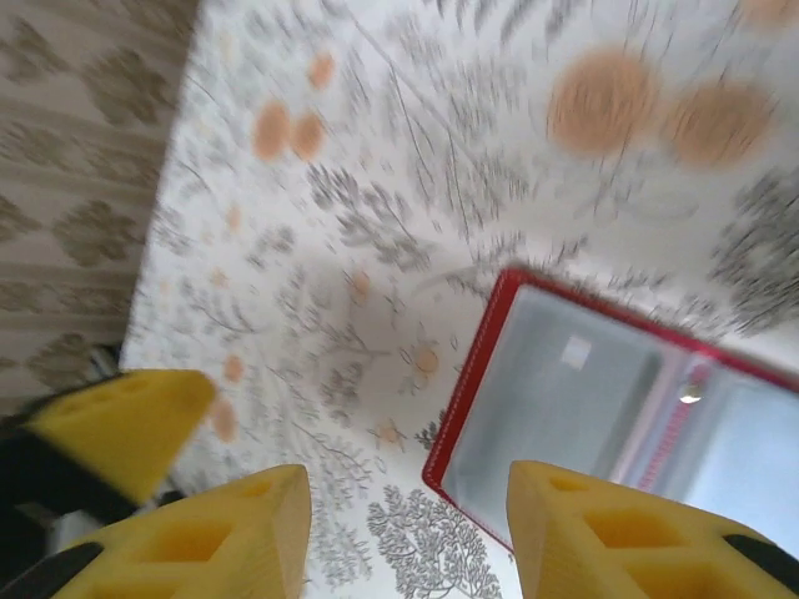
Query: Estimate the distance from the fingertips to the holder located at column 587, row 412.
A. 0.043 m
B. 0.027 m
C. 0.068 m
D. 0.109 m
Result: D
